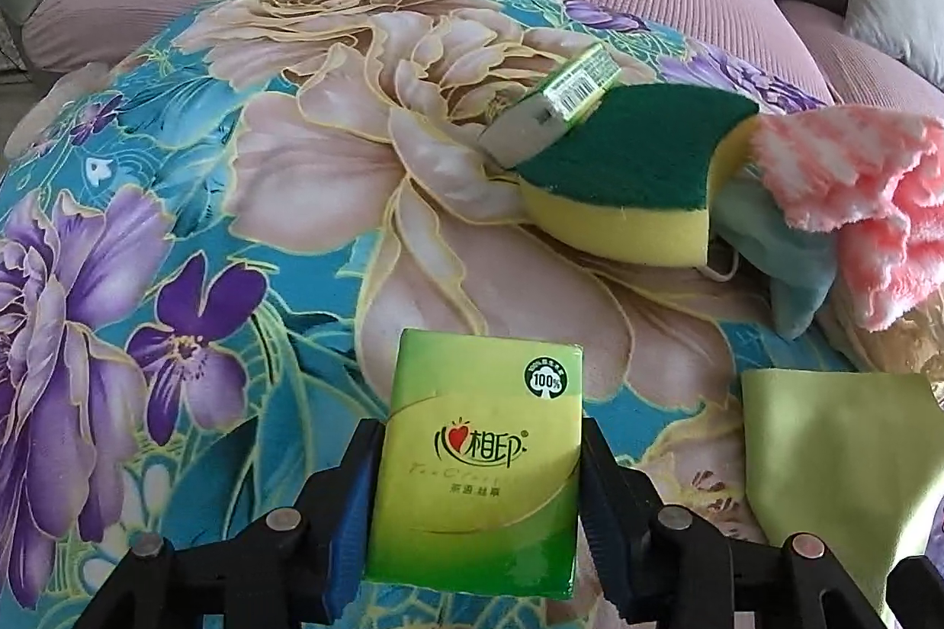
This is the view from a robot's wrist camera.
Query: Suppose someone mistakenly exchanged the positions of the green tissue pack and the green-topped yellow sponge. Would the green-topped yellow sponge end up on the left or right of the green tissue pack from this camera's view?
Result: Left
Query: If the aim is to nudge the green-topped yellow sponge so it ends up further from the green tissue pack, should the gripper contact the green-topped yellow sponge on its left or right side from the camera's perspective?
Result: Left
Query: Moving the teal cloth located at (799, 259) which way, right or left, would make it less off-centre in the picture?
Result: Left
